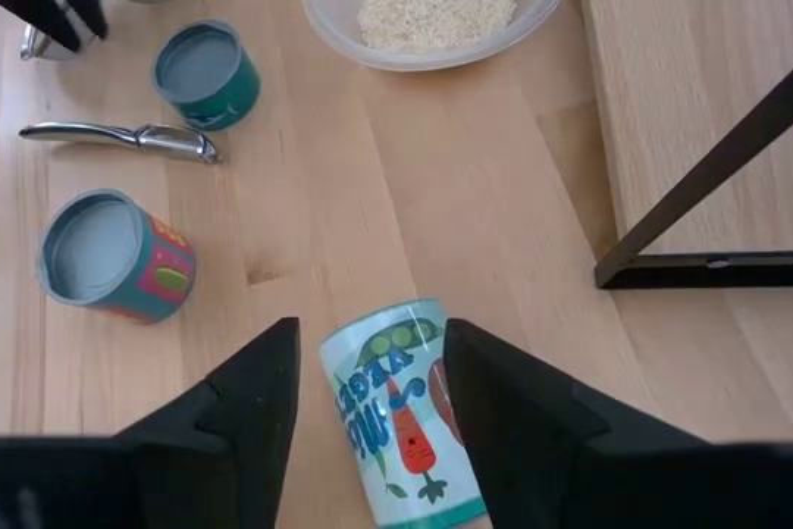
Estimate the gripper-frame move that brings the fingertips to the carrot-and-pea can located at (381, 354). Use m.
0.009 m right, 0.046 m down, 0.072 m forward
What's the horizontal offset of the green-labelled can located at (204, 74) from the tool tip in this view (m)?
0.094 m left
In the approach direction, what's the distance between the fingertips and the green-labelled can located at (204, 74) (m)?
0.235 m
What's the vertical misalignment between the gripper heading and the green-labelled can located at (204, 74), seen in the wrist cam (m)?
0.063 m up
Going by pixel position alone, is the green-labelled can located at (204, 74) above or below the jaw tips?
above
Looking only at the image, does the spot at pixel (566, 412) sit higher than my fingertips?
no
